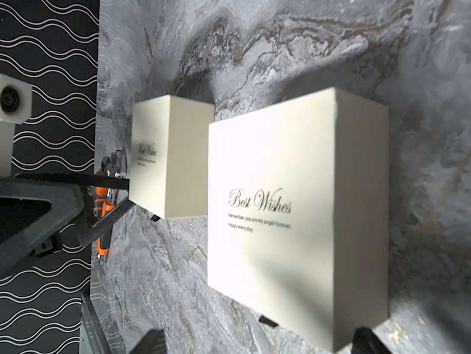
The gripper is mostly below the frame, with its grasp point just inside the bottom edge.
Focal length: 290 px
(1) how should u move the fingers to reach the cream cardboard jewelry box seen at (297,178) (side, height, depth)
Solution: right: 12 millimetres; up: 42 millimetres; forward: 30 millimetres
